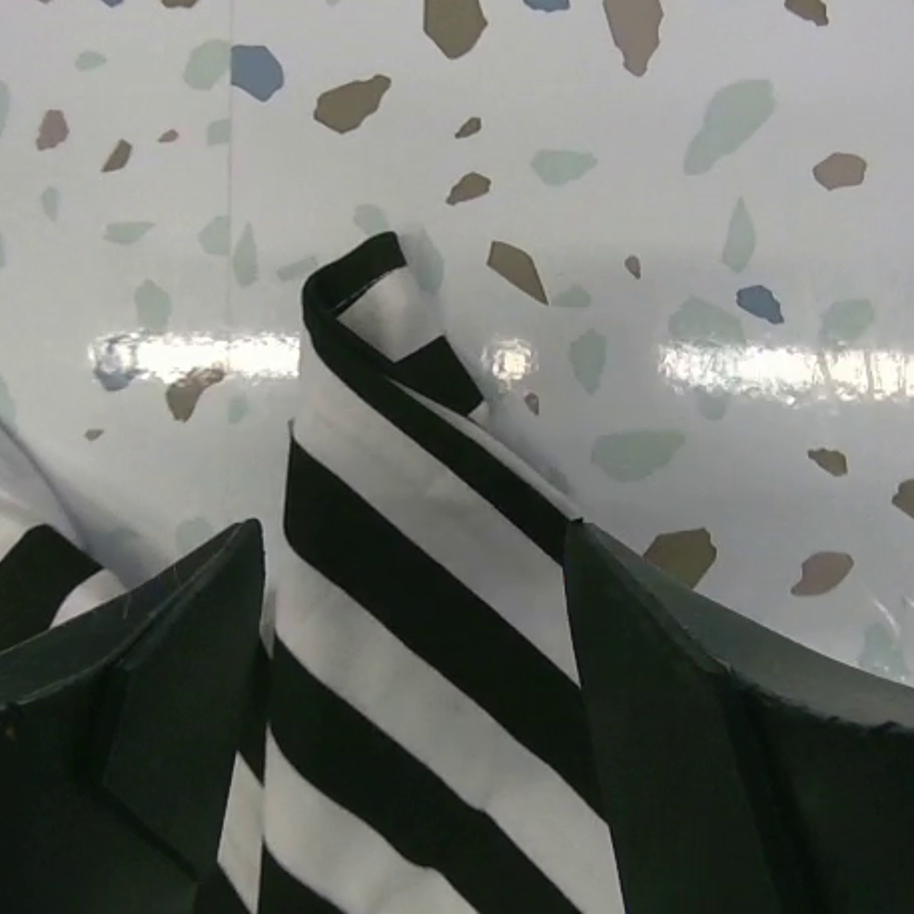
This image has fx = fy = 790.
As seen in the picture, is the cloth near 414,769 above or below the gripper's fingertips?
below
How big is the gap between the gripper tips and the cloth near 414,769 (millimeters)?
79 millimeters
